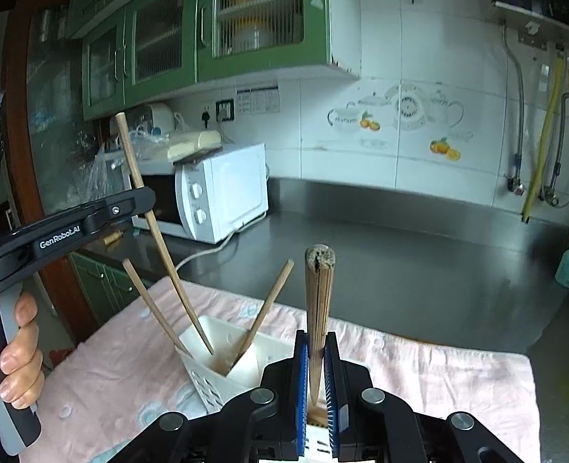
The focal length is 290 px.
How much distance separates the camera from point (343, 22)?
595 millimetres

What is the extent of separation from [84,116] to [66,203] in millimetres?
432

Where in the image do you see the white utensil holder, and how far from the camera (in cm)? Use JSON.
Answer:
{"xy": [237, 371], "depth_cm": 28.0}

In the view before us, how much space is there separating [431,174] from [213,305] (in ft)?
2.440

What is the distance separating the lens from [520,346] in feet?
1.280

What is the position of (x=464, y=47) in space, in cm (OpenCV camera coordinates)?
(50.8, -57.7, 62.0)

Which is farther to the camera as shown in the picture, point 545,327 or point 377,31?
point 377,31

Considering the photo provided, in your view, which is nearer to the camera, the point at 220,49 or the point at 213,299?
the point at 213,299

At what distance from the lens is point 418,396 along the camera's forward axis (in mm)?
331

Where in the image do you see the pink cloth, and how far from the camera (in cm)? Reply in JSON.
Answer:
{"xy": [431, 371], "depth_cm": 36.7}

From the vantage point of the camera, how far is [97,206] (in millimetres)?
151

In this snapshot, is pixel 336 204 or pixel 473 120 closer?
pixel 473 120

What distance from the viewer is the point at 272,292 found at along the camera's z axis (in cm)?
27.1

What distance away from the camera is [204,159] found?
2.453 ft

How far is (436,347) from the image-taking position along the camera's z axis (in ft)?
1.344

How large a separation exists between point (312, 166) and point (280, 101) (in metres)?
0.264

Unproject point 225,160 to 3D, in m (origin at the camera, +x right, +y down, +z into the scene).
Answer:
(-0.170, -0.203, 0.806)

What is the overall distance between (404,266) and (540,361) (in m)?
0.415

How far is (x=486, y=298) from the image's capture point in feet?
1.768
